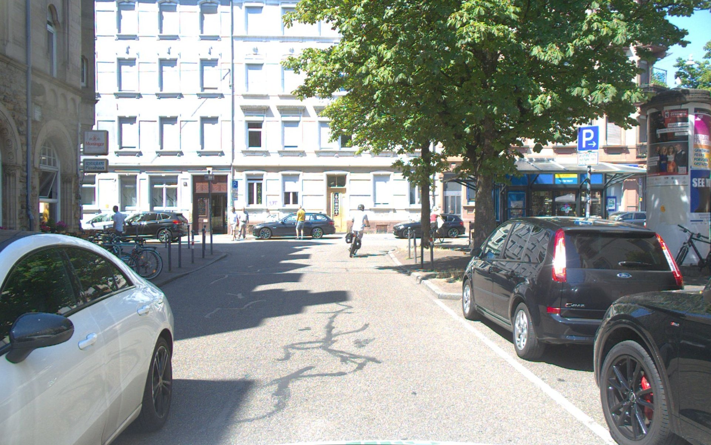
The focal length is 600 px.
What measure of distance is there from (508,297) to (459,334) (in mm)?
889

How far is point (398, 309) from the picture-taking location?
1026 centimetres

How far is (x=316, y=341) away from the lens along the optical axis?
291 inches

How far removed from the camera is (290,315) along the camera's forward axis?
31.2ft

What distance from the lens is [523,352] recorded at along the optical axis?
6837mm

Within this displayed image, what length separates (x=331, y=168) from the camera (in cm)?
3953

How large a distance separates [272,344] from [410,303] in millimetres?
4100

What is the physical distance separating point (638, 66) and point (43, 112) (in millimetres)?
15933

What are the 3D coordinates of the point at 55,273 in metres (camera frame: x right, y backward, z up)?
(-1.62, -3.16, -0.28)

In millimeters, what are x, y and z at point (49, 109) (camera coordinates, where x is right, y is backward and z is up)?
(-9371, -17995, 3139)

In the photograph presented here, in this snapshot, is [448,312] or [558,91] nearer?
[448,312]

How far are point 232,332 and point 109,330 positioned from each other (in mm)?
4902

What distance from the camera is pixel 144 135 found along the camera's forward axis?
38857 mm

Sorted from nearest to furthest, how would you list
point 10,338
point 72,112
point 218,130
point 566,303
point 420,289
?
point 10,338 < point 566,303 < point 420,289 < point 72,112 < point 218,130

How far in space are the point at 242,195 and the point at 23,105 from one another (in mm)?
22877

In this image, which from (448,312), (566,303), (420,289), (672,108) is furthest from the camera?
(672,108)

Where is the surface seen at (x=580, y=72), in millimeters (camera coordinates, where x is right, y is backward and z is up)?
(4758, -12953, 3021)

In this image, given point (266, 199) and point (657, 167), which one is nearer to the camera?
point (657, 167)

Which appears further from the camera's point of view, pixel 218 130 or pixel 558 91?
pixel 218 130

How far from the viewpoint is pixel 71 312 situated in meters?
3.12

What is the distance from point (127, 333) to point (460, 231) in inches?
1284

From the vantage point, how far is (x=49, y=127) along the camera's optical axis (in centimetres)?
1796

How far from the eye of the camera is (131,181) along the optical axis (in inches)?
1545
